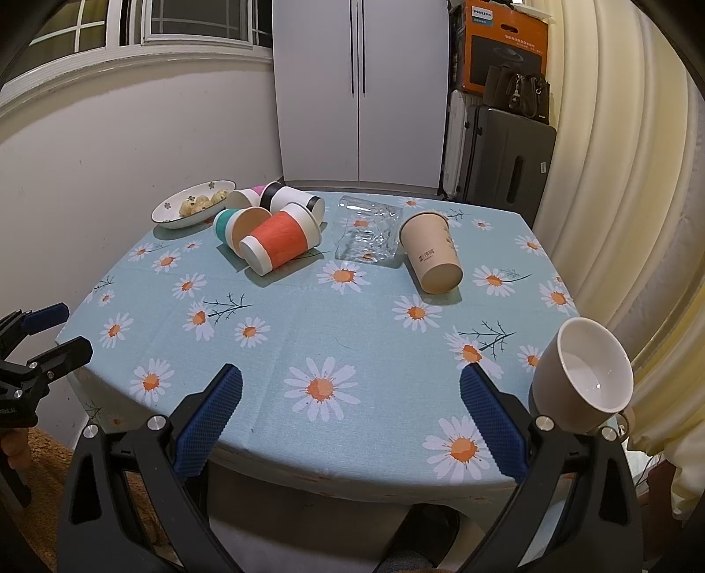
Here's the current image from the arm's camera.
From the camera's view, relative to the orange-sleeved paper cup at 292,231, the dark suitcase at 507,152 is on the right.
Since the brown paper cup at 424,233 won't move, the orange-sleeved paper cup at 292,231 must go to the right in the image to meet it.
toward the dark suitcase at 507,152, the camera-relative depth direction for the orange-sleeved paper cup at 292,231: farther
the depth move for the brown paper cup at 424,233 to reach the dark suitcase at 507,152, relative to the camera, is farther
